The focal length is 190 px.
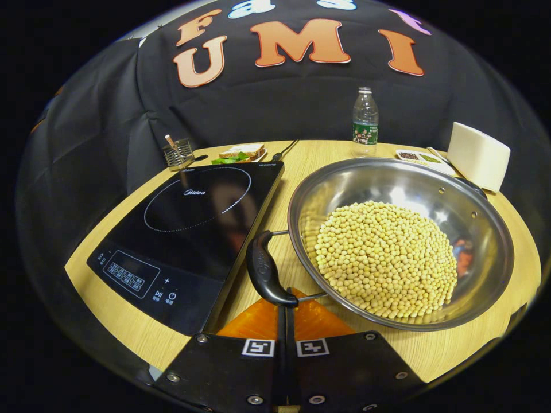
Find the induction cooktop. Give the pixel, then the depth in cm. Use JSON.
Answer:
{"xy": [185, 229], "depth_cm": 21.1}

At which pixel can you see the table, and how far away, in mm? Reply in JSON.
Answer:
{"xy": [317, 158], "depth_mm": 474}

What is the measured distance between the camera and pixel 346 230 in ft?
0.71

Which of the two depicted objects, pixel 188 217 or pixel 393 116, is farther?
pixel 393 116

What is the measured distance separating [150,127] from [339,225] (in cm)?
100.1

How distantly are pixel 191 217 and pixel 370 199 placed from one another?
26.4 cm

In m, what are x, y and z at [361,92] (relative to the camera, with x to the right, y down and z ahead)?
(0.188, -0.296, 0.300)

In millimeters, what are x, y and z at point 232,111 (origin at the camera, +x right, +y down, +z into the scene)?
(-182, -450, 654)

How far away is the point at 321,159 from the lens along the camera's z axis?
0.46m

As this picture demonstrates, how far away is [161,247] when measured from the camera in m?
0.18

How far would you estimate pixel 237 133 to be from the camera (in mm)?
724

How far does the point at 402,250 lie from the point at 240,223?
0.20m

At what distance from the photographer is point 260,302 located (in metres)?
0.11

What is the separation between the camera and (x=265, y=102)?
600 mm

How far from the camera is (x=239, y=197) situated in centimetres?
25.8

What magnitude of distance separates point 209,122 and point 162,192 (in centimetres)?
56.7

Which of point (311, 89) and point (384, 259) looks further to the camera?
point (311, 89)

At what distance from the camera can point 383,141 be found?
581 millimetres

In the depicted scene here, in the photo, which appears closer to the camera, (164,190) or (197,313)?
(197,313)

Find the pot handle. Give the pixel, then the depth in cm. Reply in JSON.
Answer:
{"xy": [263, 270], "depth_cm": 11.9}
